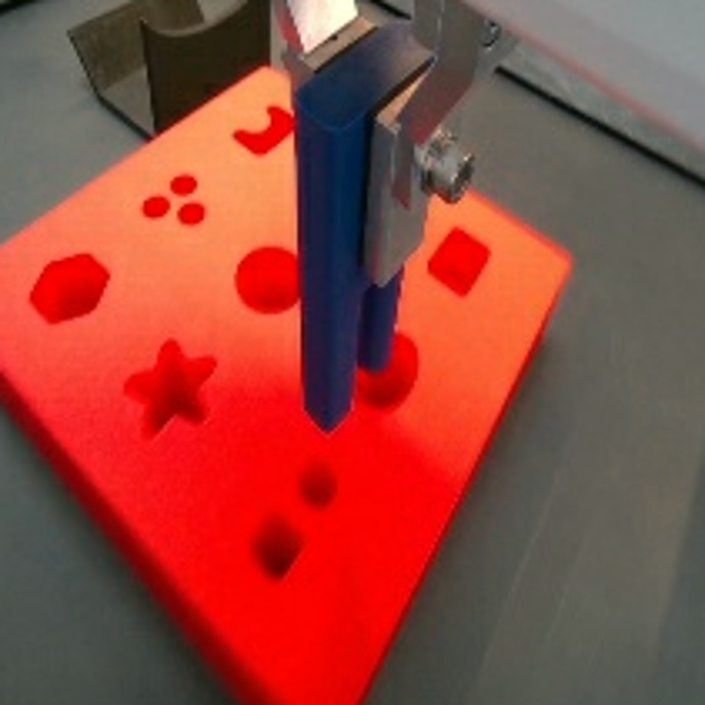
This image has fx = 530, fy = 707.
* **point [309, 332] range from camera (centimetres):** 15.3
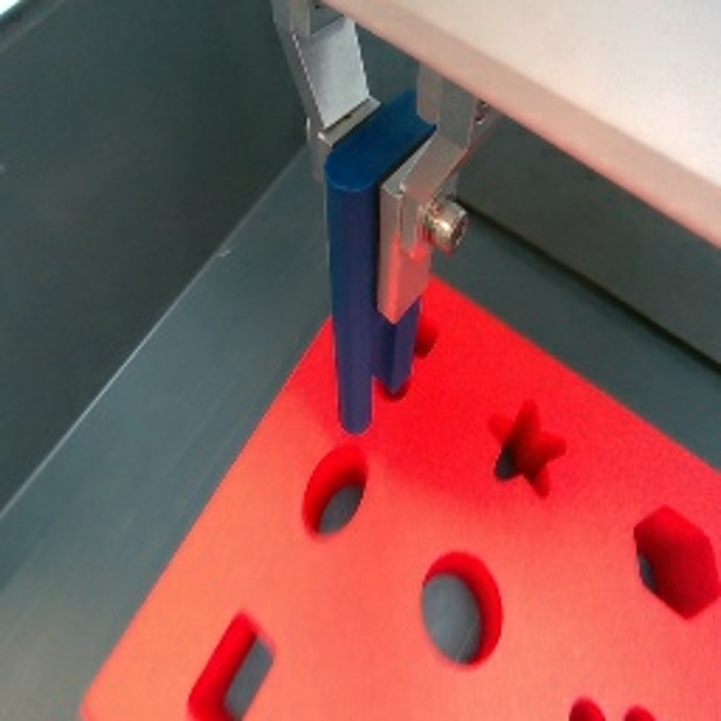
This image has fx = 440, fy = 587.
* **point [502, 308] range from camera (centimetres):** 30.2
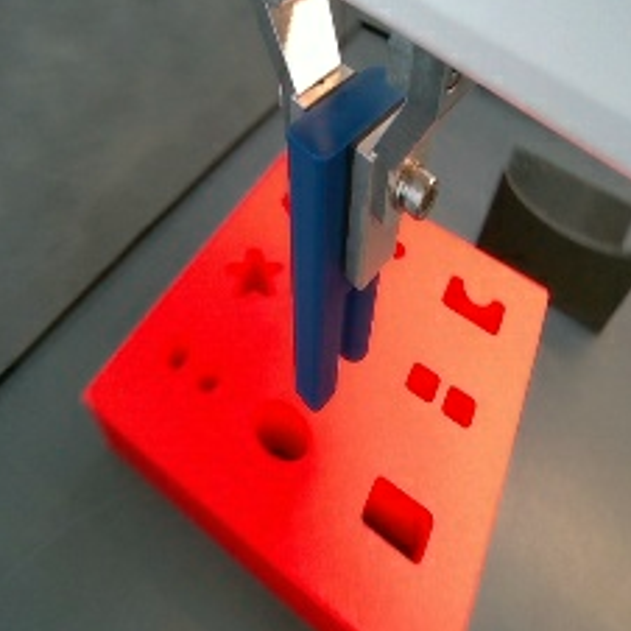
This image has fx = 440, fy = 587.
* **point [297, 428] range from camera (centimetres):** 26.8
